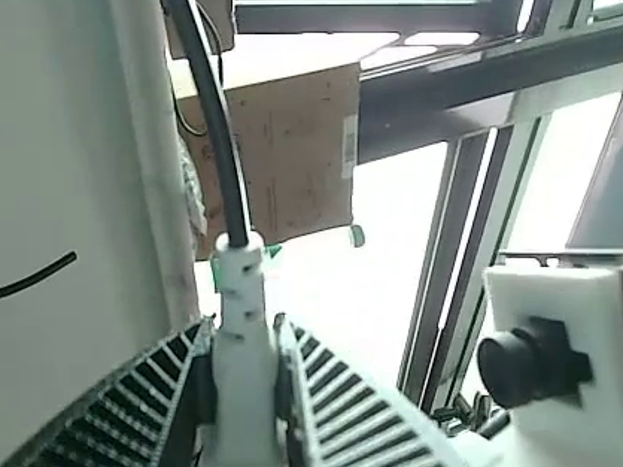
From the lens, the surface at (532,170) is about 1313 mm away.
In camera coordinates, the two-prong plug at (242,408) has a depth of 121 mm.
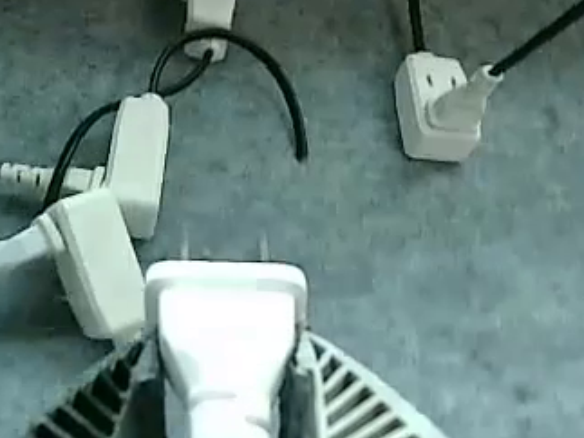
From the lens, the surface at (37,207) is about 317 mm away.
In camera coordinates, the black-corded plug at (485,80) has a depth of 352 mm.
